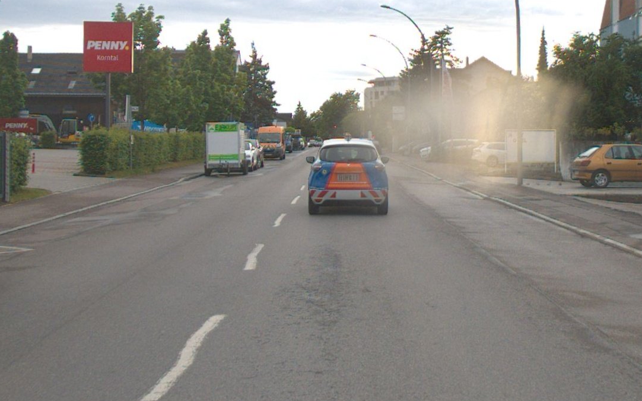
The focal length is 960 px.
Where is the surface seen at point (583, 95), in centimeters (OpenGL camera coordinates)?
(1230, 469, -4411)

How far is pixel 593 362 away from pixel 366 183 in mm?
12943

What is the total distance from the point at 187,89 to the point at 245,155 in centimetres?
1002

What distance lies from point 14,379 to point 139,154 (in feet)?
124

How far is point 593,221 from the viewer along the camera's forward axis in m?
18.4

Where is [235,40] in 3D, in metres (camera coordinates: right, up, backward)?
(-7.00, 12.46, -78.15)

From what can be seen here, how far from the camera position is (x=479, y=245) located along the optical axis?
1428 centimetres

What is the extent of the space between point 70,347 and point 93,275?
14.9 ft

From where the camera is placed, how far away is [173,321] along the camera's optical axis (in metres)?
8.54

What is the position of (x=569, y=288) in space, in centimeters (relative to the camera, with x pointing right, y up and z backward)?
(266, -90, -1018)

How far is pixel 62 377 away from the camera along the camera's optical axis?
6655 mm

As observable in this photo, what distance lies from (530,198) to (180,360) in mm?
19438

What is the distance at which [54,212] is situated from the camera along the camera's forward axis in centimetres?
2317

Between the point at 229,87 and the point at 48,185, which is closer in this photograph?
the point at 48,185

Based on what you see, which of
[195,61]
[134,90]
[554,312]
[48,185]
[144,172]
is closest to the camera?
[554,312]

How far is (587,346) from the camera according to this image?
23.7 feet

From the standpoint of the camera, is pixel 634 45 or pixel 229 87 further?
pixel 229 87

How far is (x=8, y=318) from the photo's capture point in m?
9.17

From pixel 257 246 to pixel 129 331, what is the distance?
6.20 meters

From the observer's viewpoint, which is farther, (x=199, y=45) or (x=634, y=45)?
(x=199, y=45)

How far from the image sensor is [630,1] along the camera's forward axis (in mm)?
52412

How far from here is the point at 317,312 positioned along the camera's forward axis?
28.4 ft

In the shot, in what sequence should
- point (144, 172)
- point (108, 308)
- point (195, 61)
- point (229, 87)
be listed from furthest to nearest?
point (229, 87), point (195, 61), point (144, 172), point (108, 308)
